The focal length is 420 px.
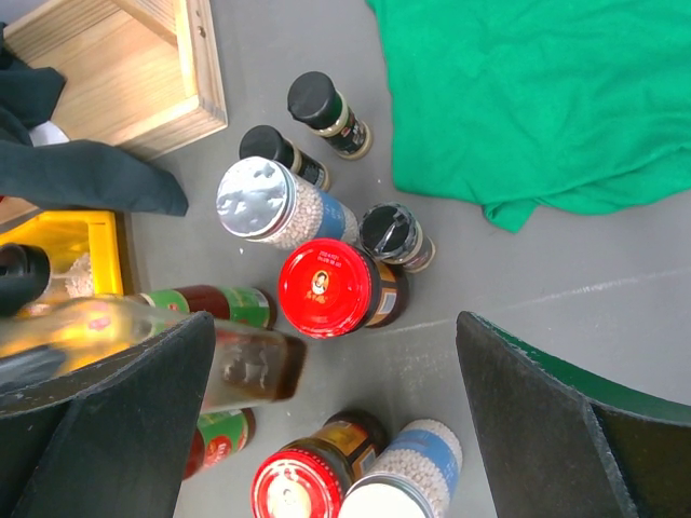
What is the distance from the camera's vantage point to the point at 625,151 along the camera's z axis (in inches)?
12.84

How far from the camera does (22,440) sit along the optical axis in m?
0.06

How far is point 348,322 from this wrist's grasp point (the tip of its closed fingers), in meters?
0.12

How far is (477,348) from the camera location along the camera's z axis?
0.12 metres

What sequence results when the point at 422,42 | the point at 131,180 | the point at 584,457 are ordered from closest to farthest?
1. the point at 584,457
2. the point at 422,42
3. the point at 131,180

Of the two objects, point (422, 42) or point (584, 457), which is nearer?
point (584, 457)

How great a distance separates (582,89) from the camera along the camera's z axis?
33.7 centimetres

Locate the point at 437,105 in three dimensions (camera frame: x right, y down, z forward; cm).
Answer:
(8.3, -14.2, 37.9)

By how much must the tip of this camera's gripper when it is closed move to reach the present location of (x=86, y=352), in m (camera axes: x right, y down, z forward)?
(-0.102, 0.016, 0.022)

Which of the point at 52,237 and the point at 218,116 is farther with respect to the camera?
the point at 52,237

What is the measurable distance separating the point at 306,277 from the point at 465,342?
0.16 metres

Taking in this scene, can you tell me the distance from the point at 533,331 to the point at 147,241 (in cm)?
44.0

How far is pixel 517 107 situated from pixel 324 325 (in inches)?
9.71

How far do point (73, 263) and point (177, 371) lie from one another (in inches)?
19.71

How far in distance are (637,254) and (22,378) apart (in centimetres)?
39.6

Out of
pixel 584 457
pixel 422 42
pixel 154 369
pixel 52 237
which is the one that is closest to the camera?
pixel 584 457

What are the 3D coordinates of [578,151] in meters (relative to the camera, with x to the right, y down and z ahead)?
(0.189, -0.090, 0.340)

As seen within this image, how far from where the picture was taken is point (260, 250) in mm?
457

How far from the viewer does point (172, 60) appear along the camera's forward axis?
0.52m

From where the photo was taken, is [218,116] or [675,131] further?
[218,116]

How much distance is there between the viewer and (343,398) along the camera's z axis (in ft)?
1.34

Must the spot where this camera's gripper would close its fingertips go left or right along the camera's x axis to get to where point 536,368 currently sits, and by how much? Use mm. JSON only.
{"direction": "right", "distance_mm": 45}

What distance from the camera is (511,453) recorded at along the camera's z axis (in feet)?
0.32

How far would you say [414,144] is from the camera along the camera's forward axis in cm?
39.4

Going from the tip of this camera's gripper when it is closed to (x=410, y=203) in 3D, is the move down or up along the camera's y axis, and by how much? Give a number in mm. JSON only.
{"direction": "up", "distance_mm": 76}

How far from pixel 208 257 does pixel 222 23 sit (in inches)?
11.20

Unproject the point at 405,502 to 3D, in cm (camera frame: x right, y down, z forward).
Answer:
(3.4, 13.4, 23.4)
